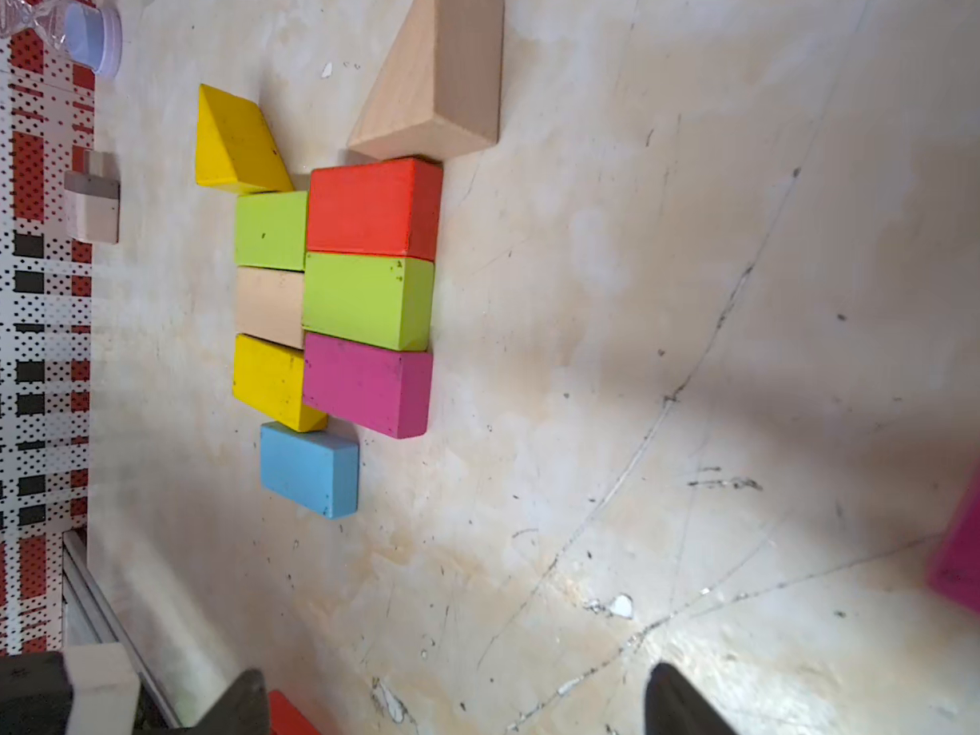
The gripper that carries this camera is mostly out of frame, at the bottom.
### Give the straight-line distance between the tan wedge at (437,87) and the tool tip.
Distance is 0.142 m.

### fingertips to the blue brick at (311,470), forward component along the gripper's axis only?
Estimated 0.129 m.

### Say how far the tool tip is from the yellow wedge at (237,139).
roughly 0.235 m

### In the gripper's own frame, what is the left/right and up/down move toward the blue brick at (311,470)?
The gripper should go 0.057 m to the left and 0.038 m down.

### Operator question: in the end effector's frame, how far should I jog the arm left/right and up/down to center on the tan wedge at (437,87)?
To center the tan wedge at (437,87) on the tool axis, the gripper moves 0.003 m to the left and 0.094 m up.

